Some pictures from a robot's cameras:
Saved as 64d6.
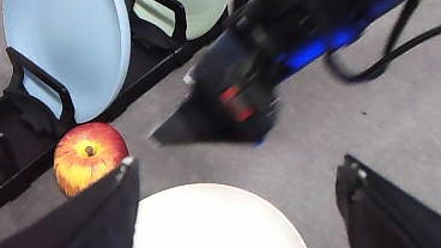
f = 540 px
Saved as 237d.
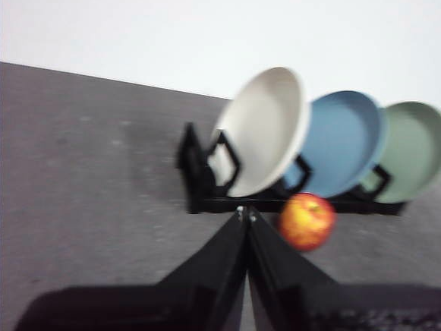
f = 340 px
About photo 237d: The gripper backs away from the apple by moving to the left.
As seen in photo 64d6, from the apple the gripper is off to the right.
